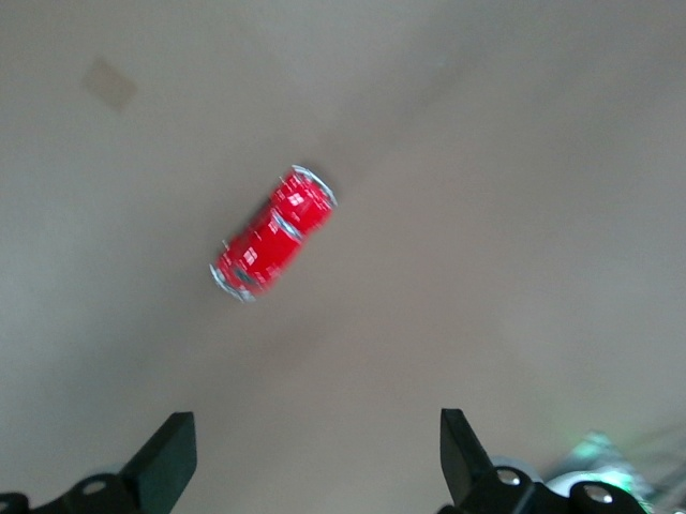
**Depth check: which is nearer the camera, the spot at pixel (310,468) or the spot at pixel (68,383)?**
The spot at pixel (68,383)

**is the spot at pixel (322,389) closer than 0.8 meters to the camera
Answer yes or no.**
Yes

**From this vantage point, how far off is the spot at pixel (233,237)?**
0.338 meters

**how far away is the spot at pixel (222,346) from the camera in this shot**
0.368 meters

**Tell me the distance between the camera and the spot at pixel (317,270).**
0.366 meters

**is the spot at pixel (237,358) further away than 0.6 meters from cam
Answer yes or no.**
No

